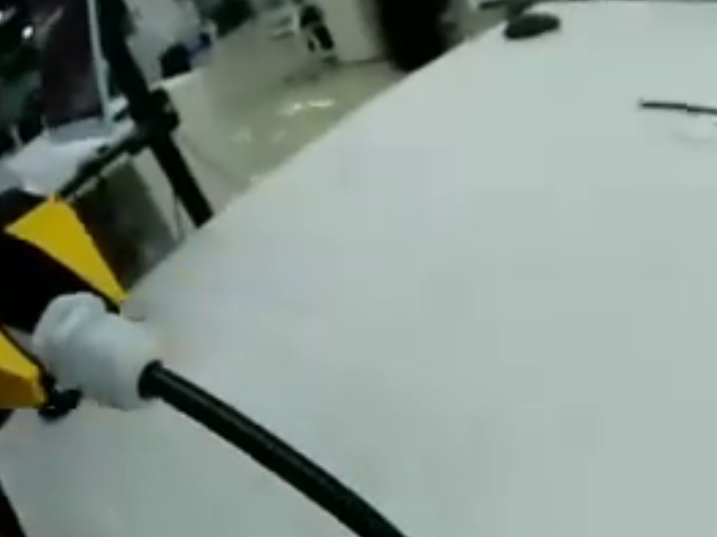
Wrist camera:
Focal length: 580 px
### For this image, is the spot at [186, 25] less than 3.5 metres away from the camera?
No.

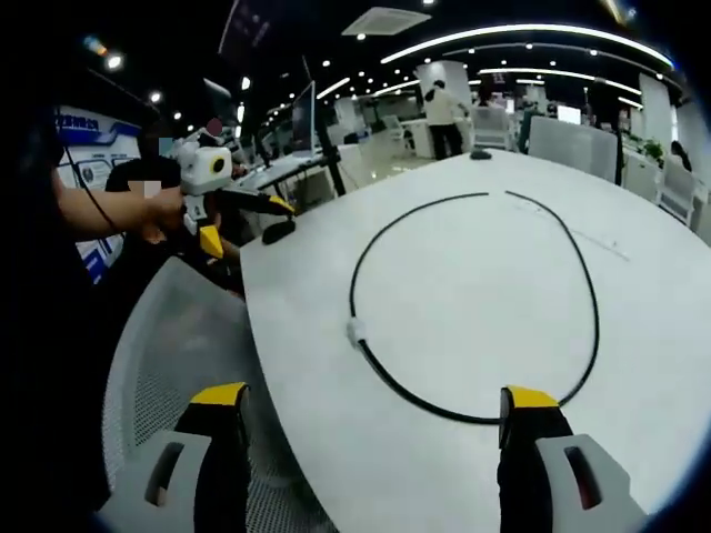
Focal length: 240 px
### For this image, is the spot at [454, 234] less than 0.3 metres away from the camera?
No.

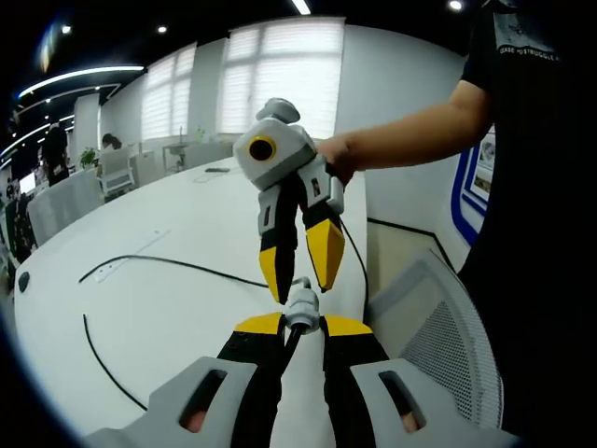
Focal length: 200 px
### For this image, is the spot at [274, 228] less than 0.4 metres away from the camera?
Yes.

